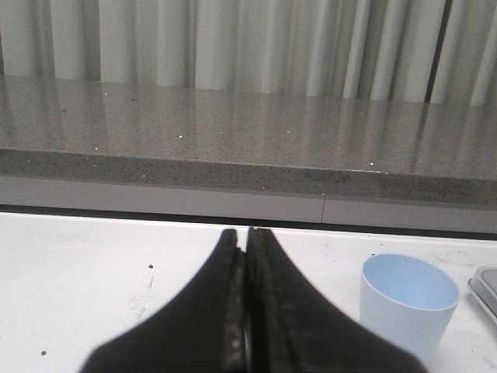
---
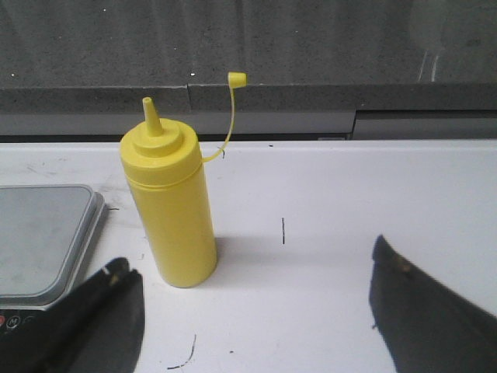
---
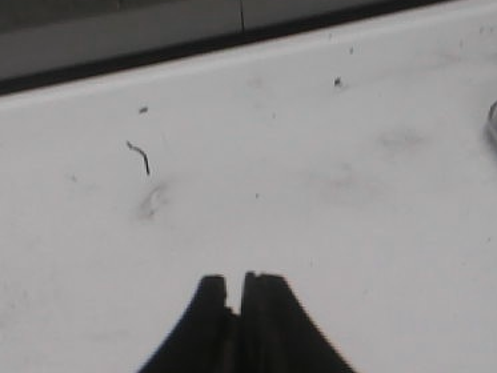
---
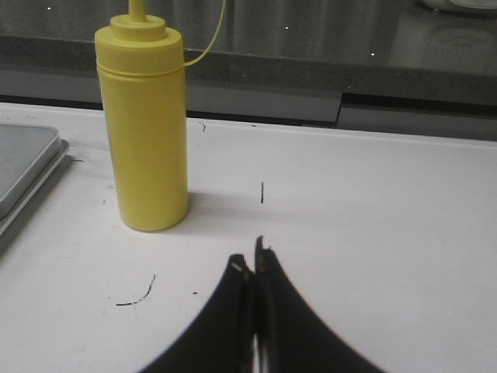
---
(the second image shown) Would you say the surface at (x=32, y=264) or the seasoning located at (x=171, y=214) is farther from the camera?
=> surface at (x=32, y=264)
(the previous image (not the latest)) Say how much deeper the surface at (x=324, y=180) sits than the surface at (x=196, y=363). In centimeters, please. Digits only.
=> 34.4
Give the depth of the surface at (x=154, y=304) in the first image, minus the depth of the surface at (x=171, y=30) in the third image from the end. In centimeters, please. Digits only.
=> -24.8
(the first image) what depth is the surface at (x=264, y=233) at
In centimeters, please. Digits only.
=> 11.9
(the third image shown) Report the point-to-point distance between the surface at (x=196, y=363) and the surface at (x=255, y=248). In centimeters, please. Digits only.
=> 31.7
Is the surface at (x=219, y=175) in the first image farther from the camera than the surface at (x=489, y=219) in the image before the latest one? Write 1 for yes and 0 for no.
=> 1
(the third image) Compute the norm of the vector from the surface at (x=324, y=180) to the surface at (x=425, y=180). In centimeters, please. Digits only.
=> 6.5
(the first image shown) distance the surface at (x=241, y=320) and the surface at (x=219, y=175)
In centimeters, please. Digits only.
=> 45.8
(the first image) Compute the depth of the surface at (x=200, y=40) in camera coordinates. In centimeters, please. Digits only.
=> 111.4
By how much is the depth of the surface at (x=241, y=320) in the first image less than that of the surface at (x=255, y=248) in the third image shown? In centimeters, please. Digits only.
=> 32.9
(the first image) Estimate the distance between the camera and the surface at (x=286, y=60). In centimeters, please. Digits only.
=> 114.0
